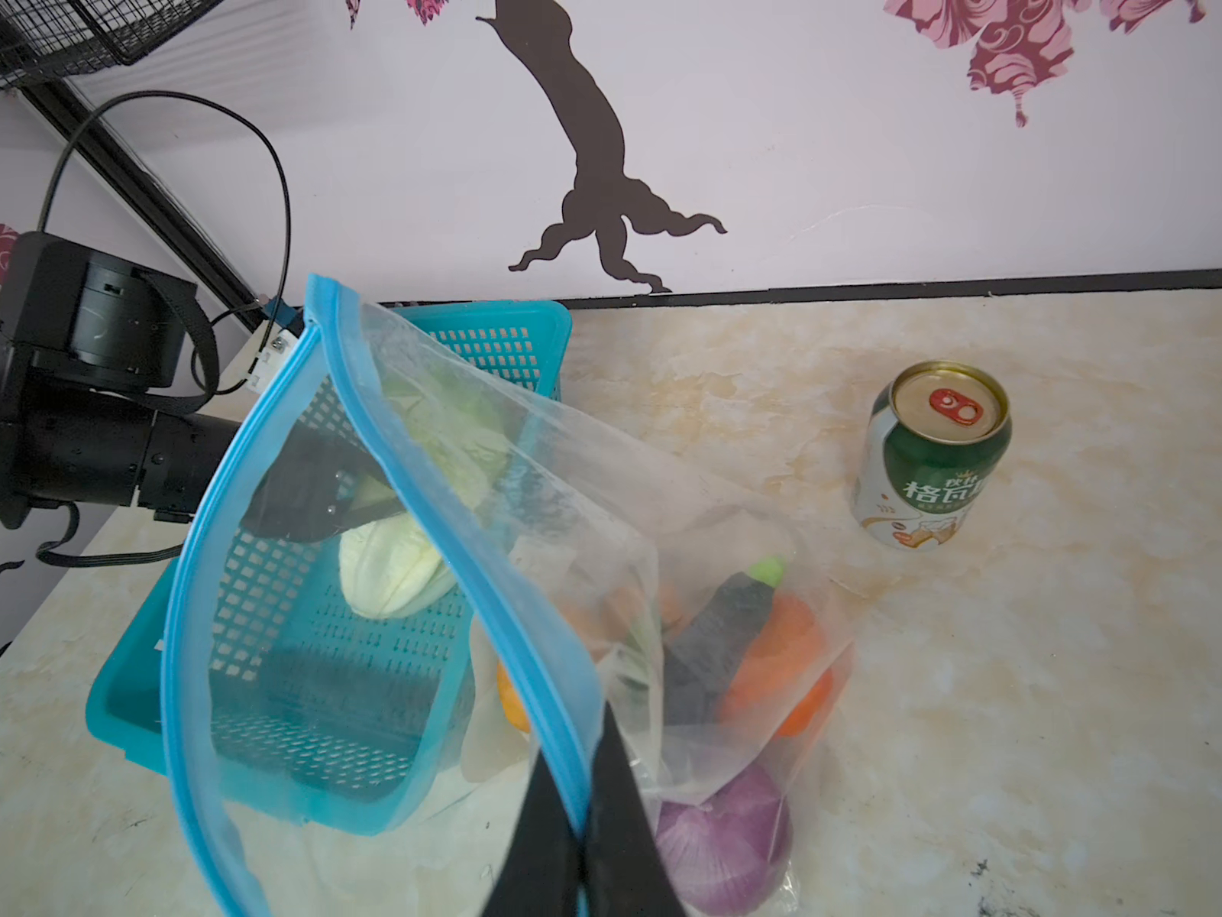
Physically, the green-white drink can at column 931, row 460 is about 11.5 centimetres in length.
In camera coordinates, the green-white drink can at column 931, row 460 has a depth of 27.1 centimetres.
